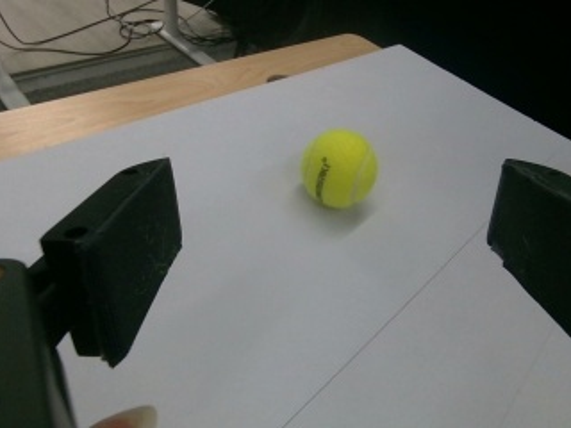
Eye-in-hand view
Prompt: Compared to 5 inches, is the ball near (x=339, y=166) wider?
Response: no

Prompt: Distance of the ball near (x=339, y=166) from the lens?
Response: 31 centimetres

